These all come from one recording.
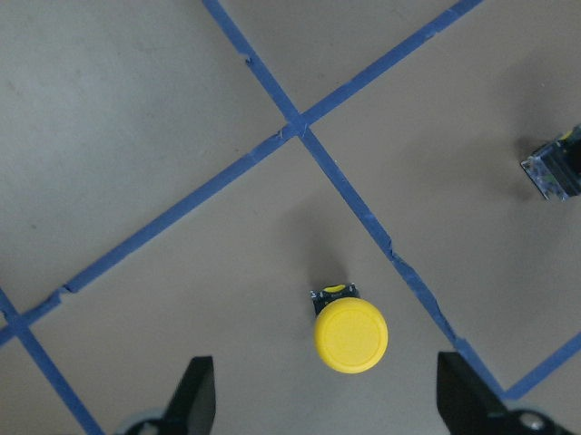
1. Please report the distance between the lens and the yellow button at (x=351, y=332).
257 millimetres
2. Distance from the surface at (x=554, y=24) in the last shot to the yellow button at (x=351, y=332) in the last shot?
286 millimetres
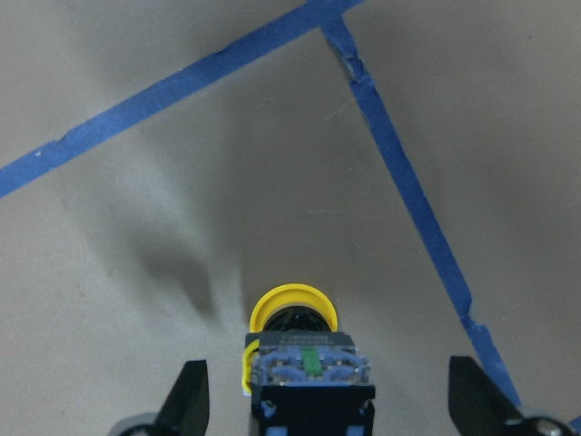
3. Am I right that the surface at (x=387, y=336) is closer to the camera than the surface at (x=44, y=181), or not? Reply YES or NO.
NO
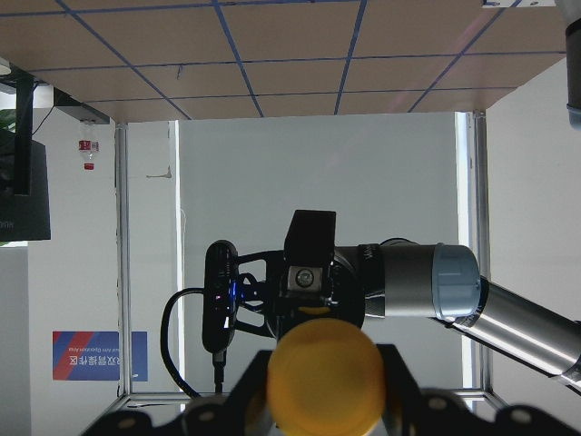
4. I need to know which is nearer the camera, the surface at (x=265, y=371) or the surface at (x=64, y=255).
the surface at (x=265, y=371)
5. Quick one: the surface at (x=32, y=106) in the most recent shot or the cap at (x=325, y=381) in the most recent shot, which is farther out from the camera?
the surface at (x=32, y=106) in the most recent shot
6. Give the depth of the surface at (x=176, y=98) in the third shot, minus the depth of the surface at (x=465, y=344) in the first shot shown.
822 millimetres
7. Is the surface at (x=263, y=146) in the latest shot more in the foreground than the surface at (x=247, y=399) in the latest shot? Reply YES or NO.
NO
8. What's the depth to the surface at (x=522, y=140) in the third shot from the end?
330 millimetres
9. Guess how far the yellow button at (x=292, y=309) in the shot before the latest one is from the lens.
172 millimetres
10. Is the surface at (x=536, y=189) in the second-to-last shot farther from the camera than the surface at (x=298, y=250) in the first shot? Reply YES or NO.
NO
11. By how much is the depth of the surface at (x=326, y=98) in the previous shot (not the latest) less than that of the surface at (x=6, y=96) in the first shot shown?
171 millimetres
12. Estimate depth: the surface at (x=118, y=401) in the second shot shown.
191 millimetres
